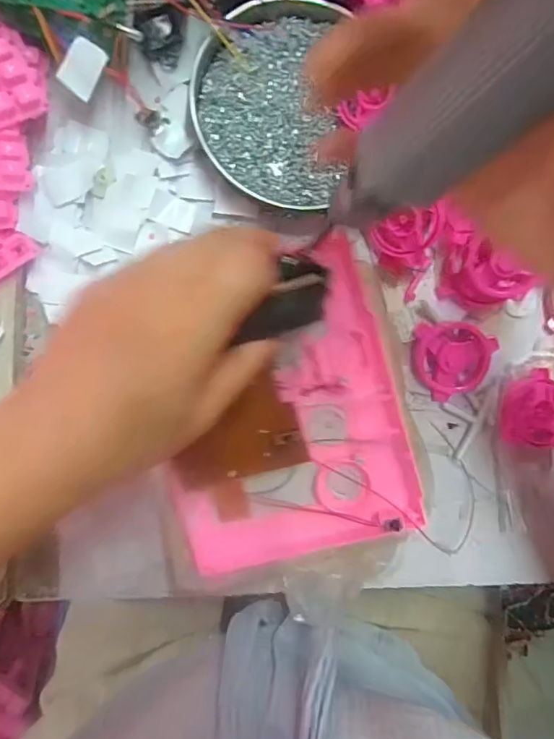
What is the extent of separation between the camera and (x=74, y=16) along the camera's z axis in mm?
289

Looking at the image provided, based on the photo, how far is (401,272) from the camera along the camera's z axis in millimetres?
346

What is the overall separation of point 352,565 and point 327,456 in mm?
73

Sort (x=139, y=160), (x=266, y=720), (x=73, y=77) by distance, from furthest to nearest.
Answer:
(x=139, y=160)
(x=73, y=77)
(x=266, y=720)

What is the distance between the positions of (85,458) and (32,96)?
223mm

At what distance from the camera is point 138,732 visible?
232 millimetres

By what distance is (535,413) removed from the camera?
336mm

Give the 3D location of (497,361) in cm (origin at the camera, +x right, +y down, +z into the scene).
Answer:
(15.6, -0.5, 35.3)

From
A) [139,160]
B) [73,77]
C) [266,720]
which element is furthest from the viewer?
[139,160]

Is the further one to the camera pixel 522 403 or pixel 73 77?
pixel 522 403

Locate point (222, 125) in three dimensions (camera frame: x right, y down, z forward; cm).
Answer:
(-3.6, -16.1, 32.9)

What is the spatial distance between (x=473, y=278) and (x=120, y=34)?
262mm

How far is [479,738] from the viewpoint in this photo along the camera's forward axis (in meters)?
0.251

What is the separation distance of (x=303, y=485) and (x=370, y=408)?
0.059 metres

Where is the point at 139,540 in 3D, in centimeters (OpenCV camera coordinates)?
(-8.9, 11.1, 32.2)

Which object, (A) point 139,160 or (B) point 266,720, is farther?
(A) point 139,160

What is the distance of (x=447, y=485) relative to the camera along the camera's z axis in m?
0.348

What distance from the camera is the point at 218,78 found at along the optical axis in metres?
0.328

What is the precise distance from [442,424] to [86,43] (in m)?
0.327

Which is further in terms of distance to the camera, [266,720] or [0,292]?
[0,292]

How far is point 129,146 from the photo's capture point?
0.333 m

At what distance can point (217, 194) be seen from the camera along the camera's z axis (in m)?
0.329
